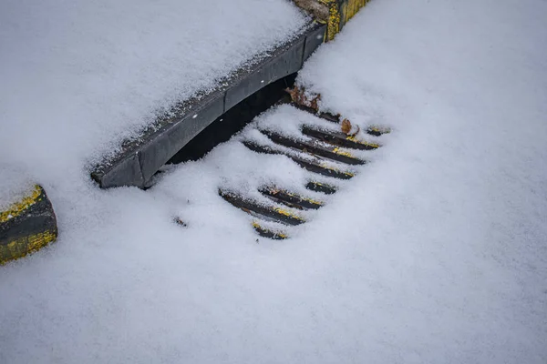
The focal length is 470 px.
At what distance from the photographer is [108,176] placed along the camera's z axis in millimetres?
2125

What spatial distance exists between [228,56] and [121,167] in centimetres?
91

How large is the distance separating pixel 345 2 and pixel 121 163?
1.95m

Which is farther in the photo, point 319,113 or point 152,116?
point 319,113

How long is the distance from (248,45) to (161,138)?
2.76ft

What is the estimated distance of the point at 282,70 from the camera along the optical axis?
2896mm

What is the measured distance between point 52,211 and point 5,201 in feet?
0.60

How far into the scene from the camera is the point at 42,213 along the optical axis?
196cm

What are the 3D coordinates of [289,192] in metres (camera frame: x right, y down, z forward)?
(0.09, 0.06, 2.58)

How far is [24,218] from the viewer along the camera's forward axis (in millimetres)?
1909

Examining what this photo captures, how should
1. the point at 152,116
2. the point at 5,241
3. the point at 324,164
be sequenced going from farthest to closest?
the point at 324,164, the point at 152,116, the point at 5,241

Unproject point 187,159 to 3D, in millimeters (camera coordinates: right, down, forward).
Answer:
(-505, -131, 2744)

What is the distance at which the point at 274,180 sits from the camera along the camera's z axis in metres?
2.62

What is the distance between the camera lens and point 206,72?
99.3 inches

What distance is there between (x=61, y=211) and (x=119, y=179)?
290mm

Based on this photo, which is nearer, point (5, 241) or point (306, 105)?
point (5, 241)

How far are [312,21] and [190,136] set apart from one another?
1.24m

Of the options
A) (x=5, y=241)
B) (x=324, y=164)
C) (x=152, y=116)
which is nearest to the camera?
(x=5, y=241)

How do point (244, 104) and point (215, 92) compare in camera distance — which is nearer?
point (215, 92)

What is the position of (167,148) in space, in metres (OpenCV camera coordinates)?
(-0.53, -0.17, 2.35)

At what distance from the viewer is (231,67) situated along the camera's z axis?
259 cm

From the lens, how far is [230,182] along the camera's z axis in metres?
2.59

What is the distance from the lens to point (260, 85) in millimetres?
2770
